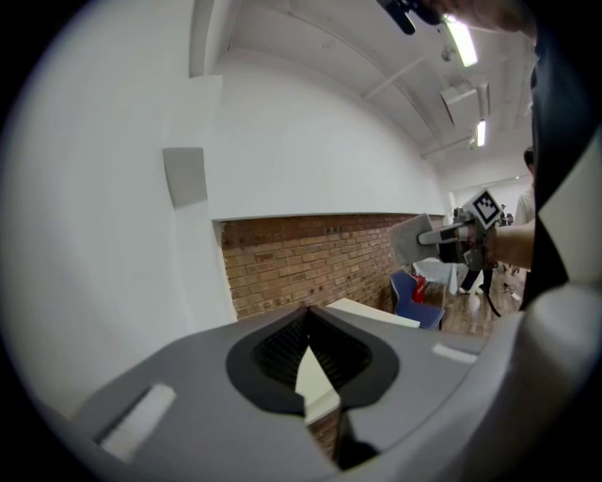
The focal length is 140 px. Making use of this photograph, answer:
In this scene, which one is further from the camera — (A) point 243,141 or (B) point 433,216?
(B) point 433,216

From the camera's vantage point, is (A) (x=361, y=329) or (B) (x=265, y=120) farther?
(B) (x=265, y=120)

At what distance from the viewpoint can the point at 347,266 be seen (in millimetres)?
1129

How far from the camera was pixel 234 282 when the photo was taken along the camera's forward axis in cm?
72.8

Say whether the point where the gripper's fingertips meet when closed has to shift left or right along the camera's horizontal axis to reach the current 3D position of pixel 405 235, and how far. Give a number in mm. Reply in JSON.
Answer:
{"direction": "right", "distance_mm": 227}

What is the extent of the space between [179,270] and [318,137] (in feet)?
3.733

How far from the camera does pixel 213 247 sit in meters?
0.555

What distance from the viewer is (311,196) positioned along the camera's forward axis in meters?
0.827

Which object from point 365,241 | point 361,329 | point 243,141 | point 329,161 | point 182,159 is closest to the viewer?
point 361,329

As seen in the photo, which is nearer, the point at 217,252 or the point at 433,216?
the point at 217,252

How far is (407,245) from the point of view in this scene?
28.1 cm

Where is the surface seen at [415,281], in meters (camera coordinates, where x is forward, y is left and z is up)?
(1.260, -1.204, -0.437)

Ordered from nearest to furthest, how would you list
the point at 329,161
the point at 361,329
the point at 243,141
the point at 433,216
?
1. the point at 361,329
2. the point at 243,141
3. the point at 329,161
4. the point at 433,216

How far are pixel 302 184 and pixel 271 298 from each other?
2.324ft

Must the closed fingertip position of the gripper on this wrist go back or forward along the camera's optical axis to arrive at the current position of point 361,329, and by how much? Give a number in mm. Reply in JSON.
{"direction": "back", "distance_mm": 43}

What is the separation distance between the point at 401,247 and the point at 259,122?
37.40 inches

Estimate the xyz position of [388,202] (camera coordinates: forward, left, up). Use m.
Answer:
(1.267, -0.847, 0.384)

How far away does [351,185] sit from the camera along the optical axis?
1.005 meters

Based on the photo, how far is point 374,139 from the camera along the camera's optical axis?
1.294m

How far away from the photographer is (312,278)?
0.965 metres

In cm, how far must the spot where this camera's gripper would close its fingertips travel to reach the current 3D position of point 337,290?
104.3

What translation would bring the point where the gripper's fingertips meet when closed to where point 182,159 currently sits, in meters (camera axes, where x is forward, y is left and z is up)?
(0.246, 0.420, 0.333)

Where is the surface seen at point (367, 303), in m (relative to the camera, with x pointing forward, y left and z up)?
(1.235, -0.619, -0.601)

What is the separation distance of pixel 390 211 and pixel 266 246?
1.235 metres

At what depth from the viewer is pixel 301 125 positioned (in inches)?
32.40

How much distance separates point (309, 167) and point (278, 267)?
2.169ft

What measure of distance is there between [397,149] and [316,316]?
2450 millimetres
